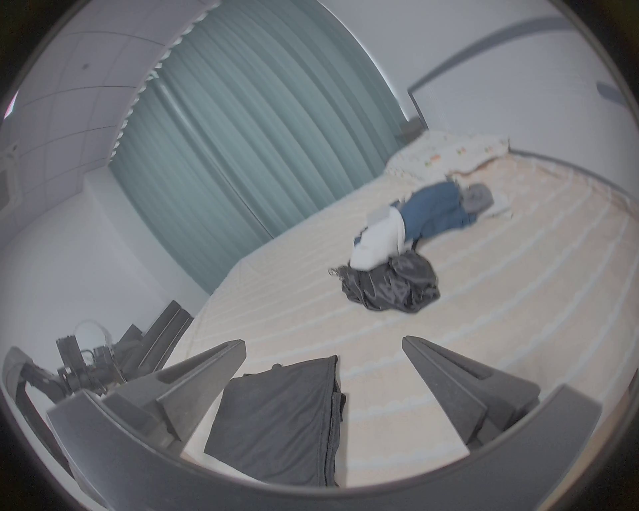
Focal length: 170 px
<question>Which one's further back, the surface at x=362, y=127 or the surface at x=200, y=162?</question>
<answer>surface at x=200, y=162</answer>
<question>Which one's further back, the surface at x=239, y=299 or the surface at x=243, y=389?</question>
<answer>surface at x=239, y=299</answer>
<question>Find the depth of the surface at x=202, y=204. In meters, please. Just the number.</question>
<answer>1.68</answer>
